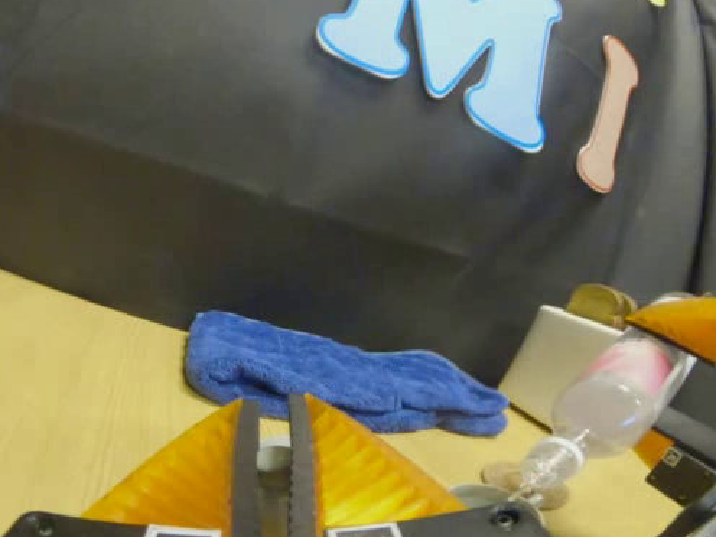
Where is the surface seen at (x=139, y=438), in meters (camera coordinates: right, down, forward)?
(-0.133, 0.131, 0.258)

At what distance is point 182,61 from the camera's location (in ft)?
1.334

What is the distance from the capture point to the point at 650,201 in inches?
32.25

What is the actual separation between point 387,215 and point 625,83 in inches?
25.12

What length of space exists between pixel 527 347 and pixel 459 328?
11.4 cm

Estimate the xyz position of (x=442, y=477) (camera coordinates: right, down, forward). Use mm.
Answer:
(81, 205, 359)

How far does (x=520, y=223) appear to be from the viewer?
2.178 feet

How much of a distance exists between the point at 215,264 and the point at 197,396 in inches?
7.16

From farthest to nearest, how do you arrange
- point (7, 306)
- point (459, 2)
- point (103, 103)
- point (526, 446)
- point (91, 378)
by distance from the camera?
point (459, 2) > point (526, 446) > point (103, 103) > point (7, 306) > point (91, 378)

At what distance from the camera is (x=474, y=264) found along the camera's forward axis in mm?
641

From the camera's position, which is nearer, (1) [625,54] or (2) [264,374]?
(2) [264,374]

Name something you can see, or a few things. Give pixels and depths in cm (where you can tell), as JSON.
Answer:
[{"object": "flat white box", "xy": [553, 360], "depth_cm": 59.8}, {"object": "tilted bottle", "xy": [614, 403]}, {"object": "blue cloth", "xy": [347, 374], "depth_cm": 45.6}]

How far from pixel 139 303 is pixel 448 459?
0.368m

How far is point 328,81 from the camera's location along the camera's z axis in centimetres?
48.2

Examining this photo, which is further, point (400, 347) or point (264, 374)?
point (400, 347)

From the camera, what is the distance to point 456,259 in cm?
62.4

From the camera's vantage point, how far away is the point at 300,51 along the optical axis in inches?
18.07

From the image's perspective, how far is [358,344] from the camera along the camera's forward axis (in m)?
0.592
